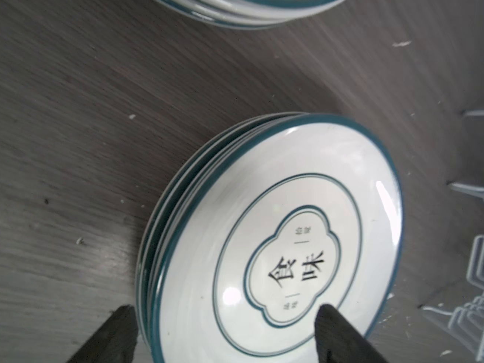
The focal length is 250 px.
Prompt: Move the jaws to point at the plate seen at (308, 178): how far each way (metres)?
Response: 0.048 meters right, 0.028 meters up

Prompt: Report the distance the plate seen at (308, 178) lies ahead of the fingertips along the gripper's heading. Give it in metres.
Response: 0.059 meters

